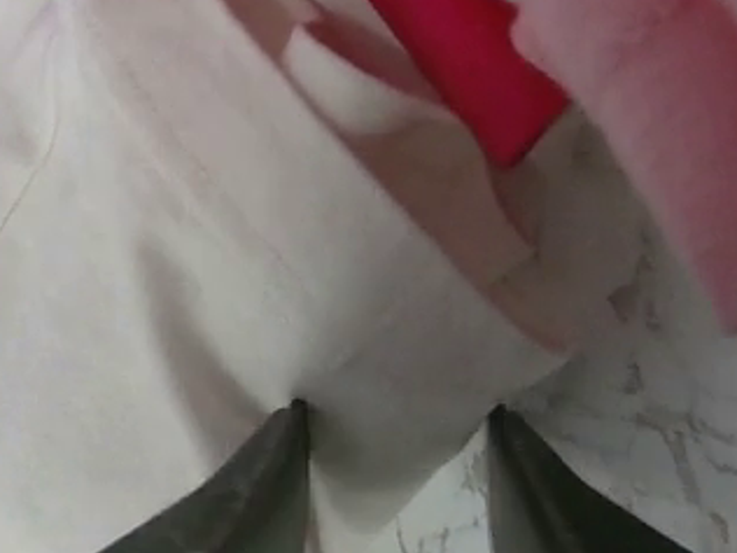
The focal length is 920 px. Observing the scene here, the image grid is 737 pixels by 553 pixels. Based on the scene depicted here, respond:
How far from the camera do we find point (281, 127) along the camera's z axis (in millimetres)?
136

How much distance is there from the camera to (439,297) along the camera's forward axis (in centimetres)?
13.1

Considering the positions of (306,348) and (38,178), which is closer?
(306,348)

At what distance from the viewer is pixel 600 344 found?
14.0 centimetres

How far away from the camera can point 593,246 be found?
0.452 ft

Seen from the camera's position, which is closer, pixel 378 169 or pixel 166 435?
pixel 378 169

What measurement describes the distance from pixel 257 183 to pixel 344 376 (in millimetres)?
32

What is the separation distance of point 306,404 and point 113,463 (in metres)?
0.047

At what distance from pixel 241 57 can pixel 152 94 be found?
18 millimetres

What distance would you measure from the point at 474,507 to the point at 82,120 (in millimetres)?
96

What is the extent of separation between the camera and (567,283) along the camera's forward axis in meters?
0.141

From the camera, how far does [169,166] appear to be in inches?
5.81

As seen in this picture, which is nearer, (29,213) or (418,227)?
(418,227)

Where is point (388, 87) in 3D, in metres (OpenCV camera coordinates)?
(0.003, -0.027, 0.133)

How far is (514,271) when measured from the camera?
0.464ft

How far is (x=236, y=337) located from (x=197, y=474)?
26 millimetres

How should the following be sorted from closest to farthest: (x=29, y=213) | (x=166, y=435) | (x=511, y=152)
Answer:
(x=511, y=152), (x=166, y=435), (x=29, y=213)

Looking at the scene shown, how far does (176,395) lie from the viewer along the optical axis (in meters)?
0.155

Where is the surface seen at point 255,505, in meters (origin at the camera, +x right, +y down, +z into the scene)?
(-0.013, 0.026, 0.103)

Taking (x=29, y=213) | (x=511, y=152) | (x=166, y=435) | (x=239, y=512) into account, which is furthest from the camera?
(x=29, y=213)

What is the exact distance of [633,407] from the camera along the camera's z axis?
0.456 ft

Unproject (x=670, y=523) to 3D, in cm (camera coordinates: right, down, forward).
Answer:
(4.7, 3.9, 13.9)
